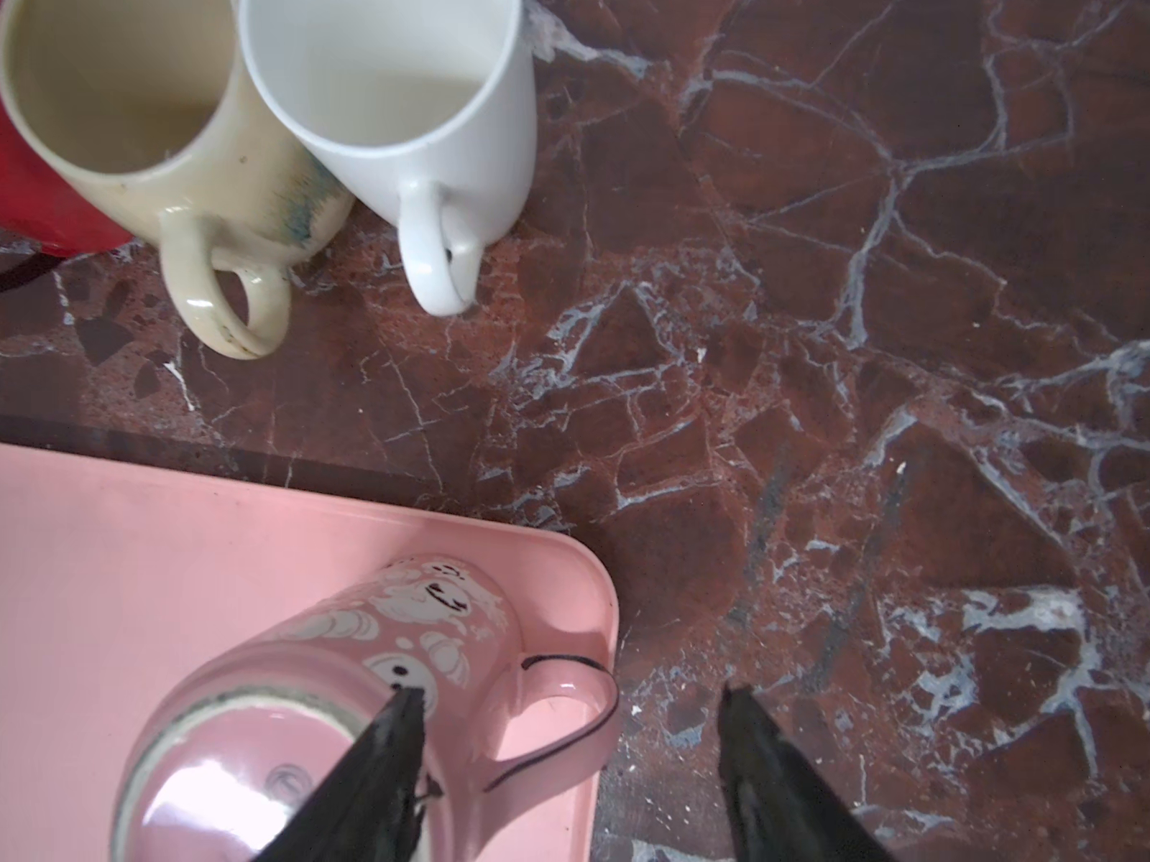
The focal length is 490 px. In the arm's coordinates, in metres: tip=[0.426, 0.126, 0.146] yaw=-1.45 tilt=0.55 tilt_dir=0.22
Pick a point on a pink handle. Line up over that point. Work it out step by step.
Pink handle: pixel (518, 782)
Spot straight below the gripper: (587, 576)
Error right in the picture ≈ -0.018 m
Error up in the picture ≈ -0.039 m
Picture right, in the arm's axes = (cos(yaw), sin(yaw)) = (cos(-1.45), sin(-1.45)) = (0.121, -0.993)
Picture up, in the arm's axes = (-sin(yaw), cos(yaw)) = (0.993, 0.121)
Move = error right × picture right + error up × picture up = -0.018 × (0.121, -0.993) + (-0.039) × (0.993, 0.121) = (-0.041, 0.013) m
Target = tip + move = (0.426, 0.126) + (-0.041, 0.013) = (0.385, 0.139) m
Length of the move = √((-0.041)² + 0.013²) = 0.043 m
Lined up to begin with (within 0.02 m)? 0.043 ≥ 0.02, so no
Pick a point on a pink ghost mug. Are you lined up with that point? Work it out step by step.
Pink ghost mug: pixel (249, 731)
Spot straight below the gripper: (587, 576)
Error right in the picture ≈ -0.077 m
Error up in the picture ≈ -0.014 m
Picture right, in the arm's axes = (cos(yaw), sin(yaw)) = (cos(-1.45), sin(-1.45)) = (0.121, -0.993)
Picture up, in the arm's axes = (-sin(yaw), cos(yaw)) = (0.993, 0.121)
Move = error right × picture right + error up × picture up = -0.077 × (0.121, -0.993) + (-0.014) × (0.993, 0.121) = (-0.023, 0.075) m
Target = tip + move = (0.426, 0.126) + (-0.023, 0.075) = (0.403, 0.201) m
Length of the move = √((-0.023)² + 0.075²) = 0.078 m
Lined up (within 0.02 m)? 0.078 ≥ 0.02, so no
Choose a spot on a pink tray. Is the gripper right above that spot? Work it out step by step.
Pink tray: pixel (62, 561)
Spot straight below the gripper: (587, 576)
Error right in the picture ≈ -0.263 m
Error up in the picture ≈ 0.002 m
Picture right, in the arm's axes = (cos(yaw), sin(yaw)) = (cos(-1.45), sin(-1.45)) = (0.121, -0.993)
Picture up, in the arm's axes = (-sin(yaw), cos(yaw)) = (0.993, 0.121)
Move = error right × picture right + error up × picture up = -0.263 × (0.121, -0.993) + 0.002 × (0.993, 0.121) = (-0.030, 0.261) m
Target = tip + move = (0.426, 0.126) + (-0.030, 0.261) = (0.396, 0.387) m
Length of the move = √((-0.030)² + 0.261²) = 0.263 m
Lined up (within 0.02 m)? 0.263 ≥ 0.02, so no
